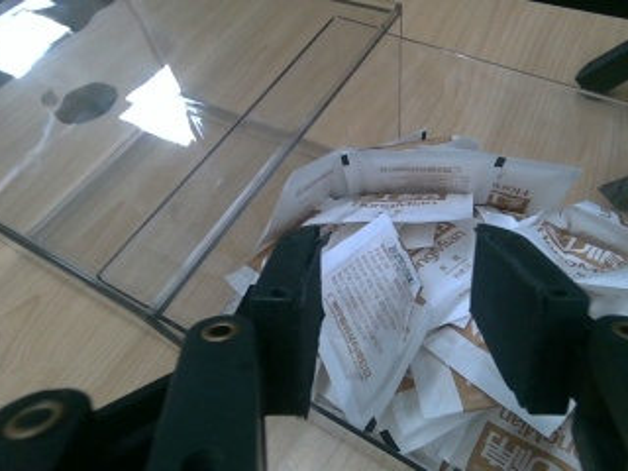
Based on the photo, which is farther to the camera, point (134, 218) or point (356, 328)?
point (134, 218)

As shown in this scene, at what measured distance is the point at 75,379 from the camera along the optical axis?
0.23 m

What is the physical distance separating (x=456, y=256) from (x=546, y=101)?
0.231 ft

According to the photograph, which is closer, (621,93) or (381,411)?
(381,411)

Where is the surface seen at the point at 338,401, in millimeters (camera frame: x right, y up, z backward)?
(9, -58, -149)

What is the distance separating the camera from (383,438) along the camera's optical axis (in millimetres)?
144

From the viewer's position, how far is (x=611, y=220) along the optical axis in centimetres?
15.2

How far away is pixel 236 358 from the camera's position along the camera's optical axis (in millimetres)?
63

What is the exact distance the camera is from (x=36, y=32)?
23.8 cm

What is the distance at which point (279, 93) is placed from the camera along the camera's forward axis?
0.540ft

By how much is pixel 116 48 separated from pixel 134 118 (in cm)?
5.4

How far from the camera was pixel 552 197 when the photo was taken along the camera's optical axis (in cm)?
17.9

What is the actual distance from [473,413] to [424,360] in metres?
0.02

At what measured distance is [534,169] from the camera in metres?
0.17

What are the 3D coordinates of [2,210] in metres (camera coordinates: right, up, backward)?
(-0.204, 0.016, -0.300)

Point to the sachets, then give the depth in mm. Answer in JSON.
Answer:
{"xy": [446, 226], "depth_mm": 181}

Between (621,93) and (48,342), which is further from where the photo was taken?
(621,93)
